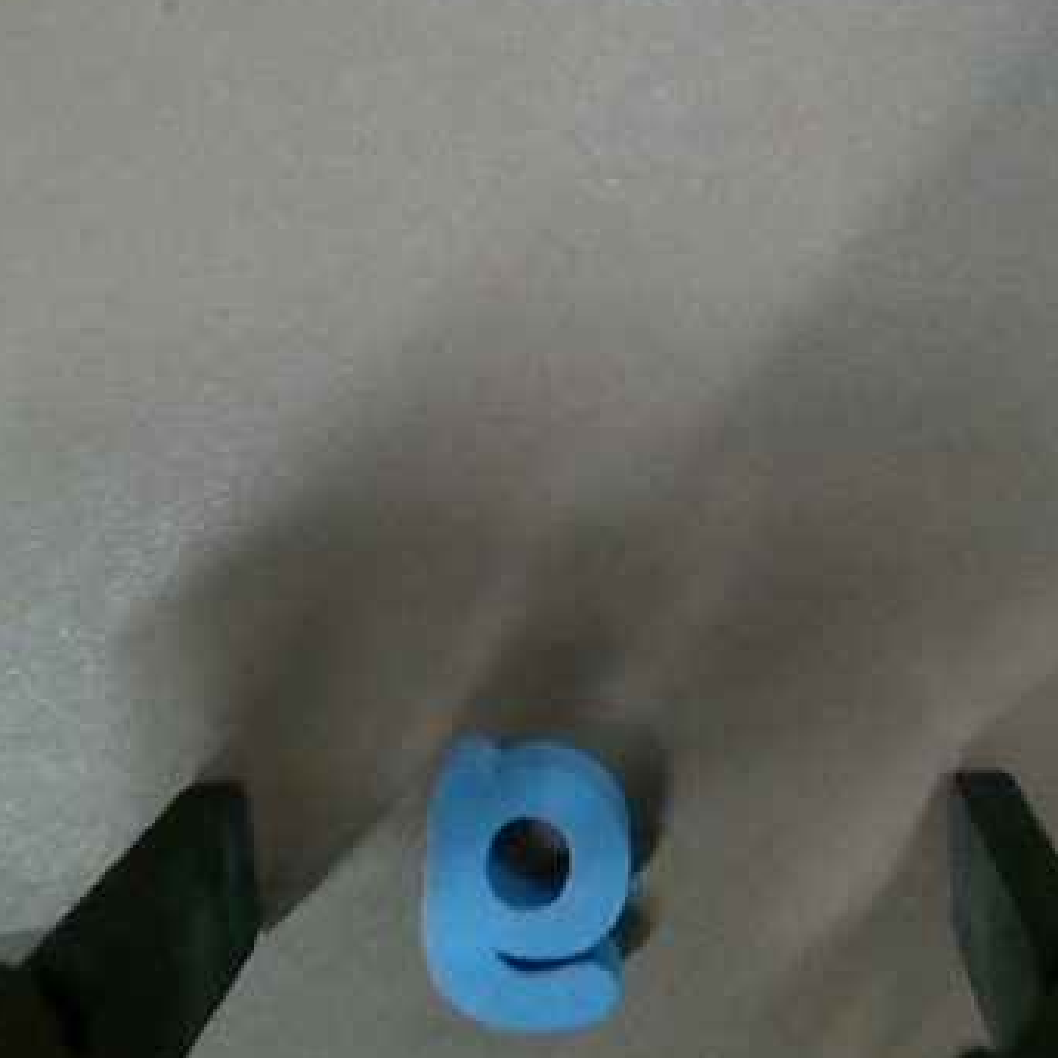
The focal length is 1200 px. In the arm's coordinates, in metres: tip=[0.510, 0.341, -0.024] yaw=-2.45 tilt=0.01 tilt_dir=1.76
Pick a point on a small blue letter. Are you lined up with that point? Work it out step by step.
Small blue letter: at (521, 941)
Where the gripper would land: (601, 793)
Error right in the picture ≈ -0.008 m
Error up in the picture ≈ -0.006 m
Picture right, in the arm's axes = (cos(yaw), sin(yaw)) = (cos(-2.45), sin(-2.45)) = (-0.770, -0.638)
Picture up, in the arm's axes = (-sin(yaw), cos(yaw)) = (0.638, -0.770)
Move = error right * picture right + error up * picture up = -0.008 * (-0.770, -0.638) + (-0.006) * (0.638, -0.770) = (0.002, 0.010) m
Target = tip + move = (0.510, 0.341) + (0.002, 0.010) = (0.512, 0.351) m
Length of the move = sqrt(0.002^2 + 0.010^2) = 0.010 m
Lined up (within 0.02 m)? 0.010 < 0.02, so yes
